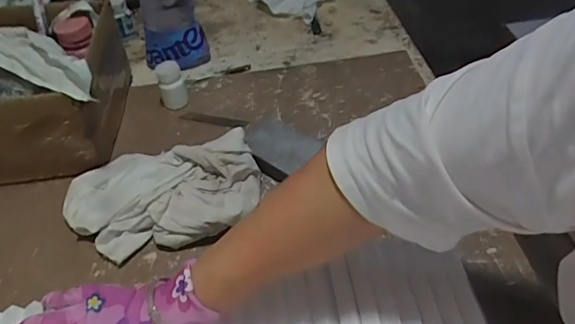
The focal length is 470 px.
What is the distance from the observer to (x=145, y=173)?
55.1cm

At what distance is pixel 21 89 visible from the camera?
1.829 ft

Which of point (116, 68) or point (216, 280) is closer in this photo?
point (216, 280)

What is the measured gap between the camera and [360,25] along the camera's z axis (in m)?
0.782

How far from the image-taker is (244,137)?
576 mm

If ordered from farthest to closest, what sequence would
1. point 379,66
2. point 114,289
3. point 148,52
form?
point 148,52 → point 379,66 → point 114,289

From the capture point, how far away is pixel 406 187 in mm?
311

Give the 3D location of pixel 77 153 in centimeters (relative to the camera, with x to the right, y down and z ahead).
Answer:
(-26.3, -1.1, 58.7)

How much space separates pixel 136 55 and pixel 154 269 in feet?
1.729

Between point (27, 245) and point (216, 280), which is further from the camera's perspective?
point (27, 245)

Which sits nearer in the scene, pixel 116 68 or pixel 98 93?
pixel 98 93

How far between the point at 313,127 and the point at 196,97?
0.199 m

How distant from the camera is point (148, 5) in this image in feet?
2.541

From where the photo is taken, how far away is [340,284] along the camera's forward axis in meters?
0.460

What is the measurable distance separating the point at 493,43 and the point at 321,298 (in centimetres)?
135.4

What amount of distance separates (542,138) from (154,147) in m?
0.551

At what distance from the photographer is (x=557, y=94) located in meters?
0.238

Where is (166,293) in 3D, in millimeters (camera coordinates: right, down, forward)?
(-98, 107, 380)

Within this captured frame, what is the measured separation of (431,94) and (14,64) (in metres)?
0.502

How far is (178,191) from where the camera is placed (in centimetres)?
52.7

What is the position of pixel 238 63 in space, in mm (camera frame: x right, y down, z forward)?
(-90, -179, 851)

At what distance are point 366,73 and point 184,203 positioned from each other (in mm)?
347

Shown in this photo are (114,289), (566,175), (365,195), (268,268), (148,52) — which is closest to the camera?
(566,175)
